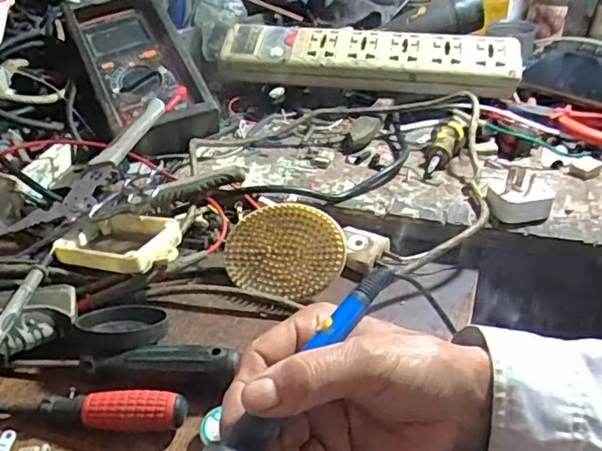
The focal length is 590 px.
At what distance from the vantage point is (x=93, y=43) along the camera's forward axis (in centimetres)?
64.3

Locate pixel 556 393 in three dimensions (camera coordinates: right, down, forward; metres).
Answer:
(0.134, 0.088, 0.315)

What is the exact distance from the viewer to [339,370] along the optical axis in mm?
274

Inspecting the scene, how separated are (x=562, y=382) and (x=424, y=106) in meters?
0.38

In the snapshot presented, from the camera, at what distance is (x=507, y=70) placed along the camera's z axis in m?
0.65

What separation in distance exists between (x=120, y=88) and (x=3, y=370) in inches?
13.37

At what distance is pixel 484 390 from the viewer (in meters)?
0.31

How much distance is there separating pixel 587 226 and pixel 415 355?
0.27m

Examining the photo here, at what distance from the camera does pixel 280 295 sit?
17.42 inches

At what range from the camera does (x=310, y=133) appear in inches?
25.17

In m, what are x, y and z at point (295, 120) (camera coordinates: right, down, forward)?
(-0.007, -0.117, 0.655)

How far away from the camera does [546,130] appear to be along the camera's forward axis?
24.33 inches

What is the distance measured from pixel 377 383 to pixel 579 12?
2.535 ft

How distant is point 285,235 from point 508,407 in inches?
8.30

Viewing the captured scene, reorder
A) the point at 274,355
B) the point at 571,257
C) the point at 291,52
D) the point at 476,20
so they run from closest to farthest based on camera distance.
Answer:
the point at 274,355, the point at 571,257, the point at 291,52, the point at 476,20

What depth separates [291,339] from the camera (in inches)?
12.17

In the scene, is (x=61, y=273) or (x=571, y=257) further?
(x=571, y=257)

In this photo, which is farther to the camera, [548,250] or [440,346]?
[548,250]

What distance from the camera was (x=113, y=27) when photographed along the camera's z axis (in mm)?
662

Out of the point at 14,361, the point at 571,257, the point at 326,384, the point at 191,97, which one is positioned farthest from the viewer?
the point at 191,97

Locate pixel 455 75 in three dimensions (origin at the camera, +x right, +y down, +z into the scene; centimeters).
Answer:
(16.6, -16.2, 64.7)

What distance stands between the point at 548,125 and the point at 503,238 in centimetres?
19.6

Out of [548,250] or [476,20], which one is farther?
[476,20]
